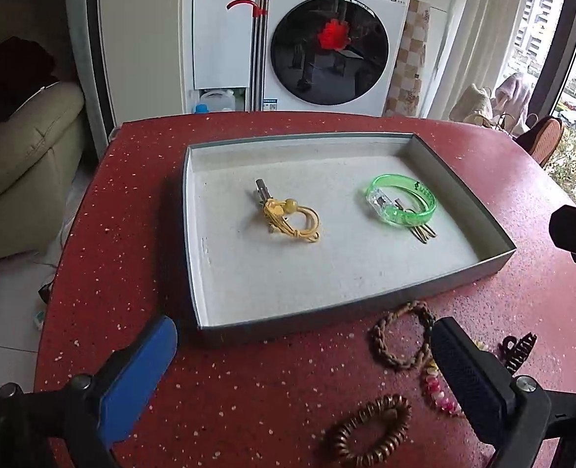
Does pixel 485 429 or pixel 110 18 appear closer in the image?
pixel 485 429

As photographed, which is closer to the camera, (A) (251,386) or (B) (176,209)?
(A) (251,386)

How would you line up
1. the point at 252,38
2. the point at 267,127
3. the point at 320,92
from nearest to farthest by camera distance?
the point at 267,127
the point at 252,38
the point at 320,92

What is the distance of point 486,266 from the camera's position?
229mm

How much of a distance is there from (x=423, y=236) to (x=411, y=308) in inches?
3.47

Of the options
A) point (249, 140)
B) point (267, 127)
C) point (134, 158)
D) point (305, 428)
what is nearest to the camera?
point (305, 428)

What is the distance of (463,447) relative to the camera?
14.9cm

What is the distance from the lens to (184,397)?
17.3 centimetres

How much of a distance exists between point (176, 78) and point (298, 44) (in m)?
0.515

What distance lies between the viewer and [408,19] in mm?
1015

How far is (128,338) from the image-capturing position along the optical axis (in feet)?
0.646

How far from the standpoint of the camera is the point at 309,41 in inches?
40.28

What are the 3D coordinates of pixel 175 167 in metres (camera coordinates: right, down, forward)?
(-0.134, -0.078, 0.339)

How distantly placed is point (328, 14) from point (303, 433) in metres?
1.252

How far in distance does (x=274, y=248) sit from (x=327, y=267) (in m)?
0.047

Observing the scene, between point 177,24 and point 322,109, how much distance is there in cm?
75.4

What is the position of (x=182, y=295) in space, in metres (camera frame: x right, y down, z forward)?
(-0.084, 0.048, 0.227)

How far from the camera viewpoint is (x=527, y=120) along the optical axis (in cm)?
83.0

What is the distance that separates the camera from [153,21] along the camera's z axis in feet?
2.147

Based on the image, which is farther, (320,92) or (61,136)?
(320,92)

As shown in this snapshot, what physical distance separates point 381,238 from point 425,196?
82 mm

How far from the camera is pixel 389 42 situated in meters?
1.050

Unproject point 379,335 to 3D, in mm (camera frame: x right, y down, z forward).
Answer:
(66, 74, 206)
